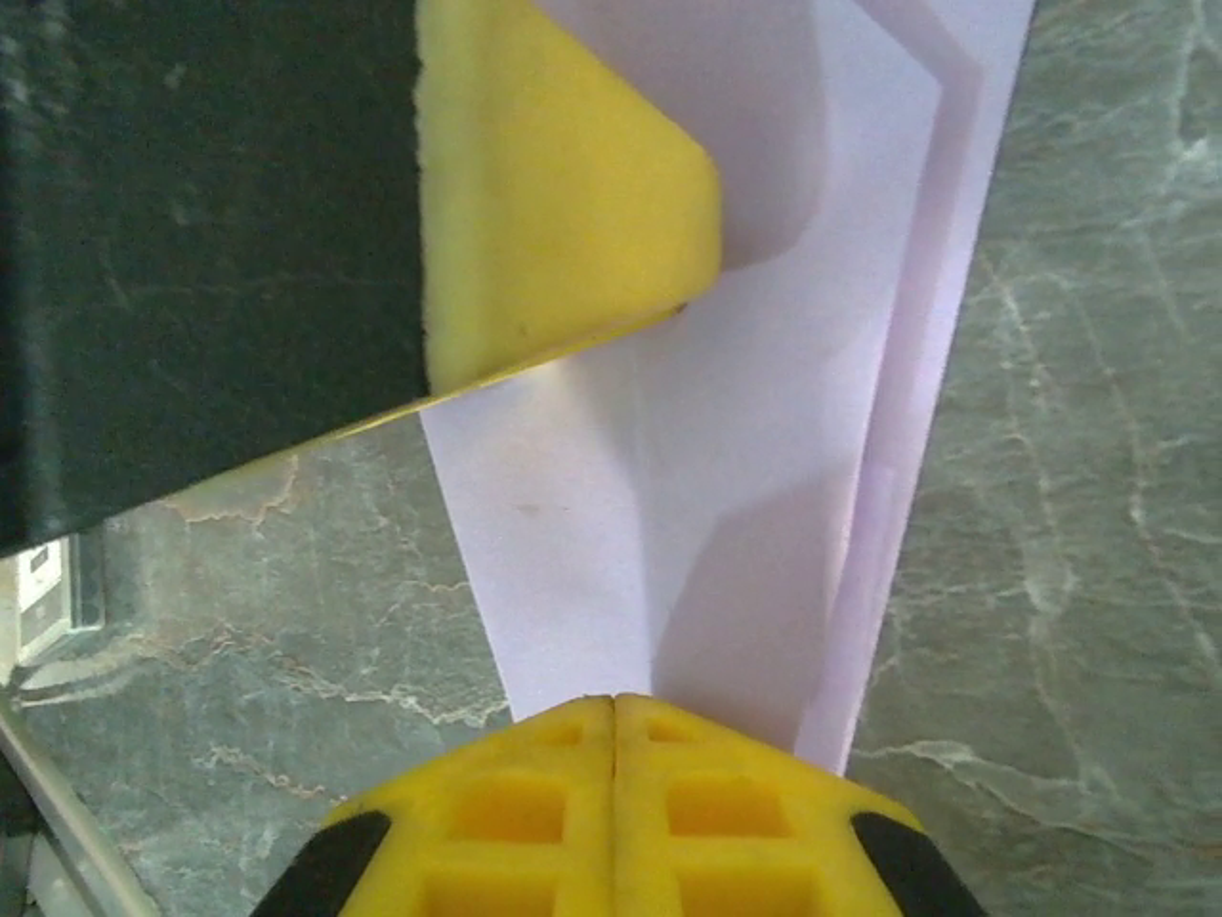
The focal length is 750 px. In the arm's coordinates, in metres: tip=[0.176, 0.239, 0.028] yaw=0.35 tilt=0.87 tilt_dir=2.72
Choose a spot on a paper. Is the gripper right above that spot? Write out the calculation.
Paper: at (680, 497)
Where the gripper would land: (694, 710)
Offset right in the picture ~ -0.002 m
Offset up in the picture ~ 0.030 m
Picture right, in the arm's axes = (cos(yaw), sin(yaw)) = (cos(0.35), sin(0.35)) = (0.939, 0.343)
Picture up, in the arm's axes = (-sin(yaw), cos(yaw)) = (-0.343, 0.939)
Move = offset right * picture right + offset up * picture up = -0.002 * (0.939, 0.343) + 0.030 * (-0.343, 0.939) = (-0.012, 0.027) m
Goal = tip + move = (0.176, 0.239) + (-0.012, 0.027) = (0.164, 0.266) m
Distance to move = sqrt((-0.012)**2 + 0.027**2) = 0.030 m
Lined up (within 0.02 m)? 0.030 >= 0.02, so no
